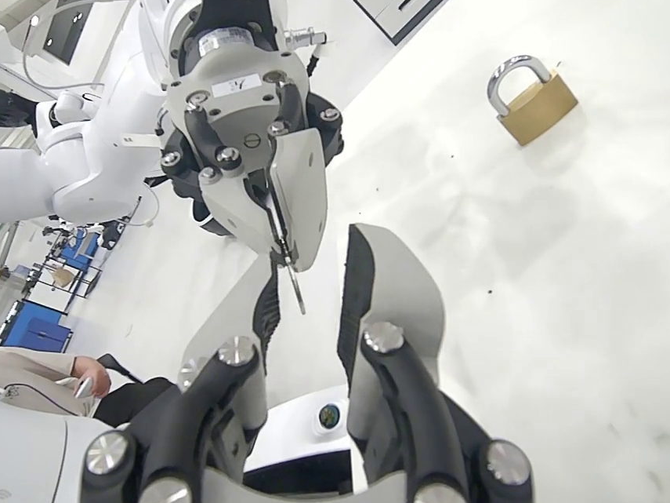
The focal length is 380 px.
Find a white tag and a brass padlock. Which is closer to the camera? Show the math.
White tag: pixel (240, 83), depth: about 18.3 cm
Brass padlock: pixel (543, 103), depth: about 25.0 cm
Depths: 18.3 < 25.0
Closer to the camera: white tag
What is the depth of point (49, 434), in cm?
35.9
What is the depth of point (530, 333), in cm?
21.7
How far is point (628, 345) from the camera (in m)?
0.176
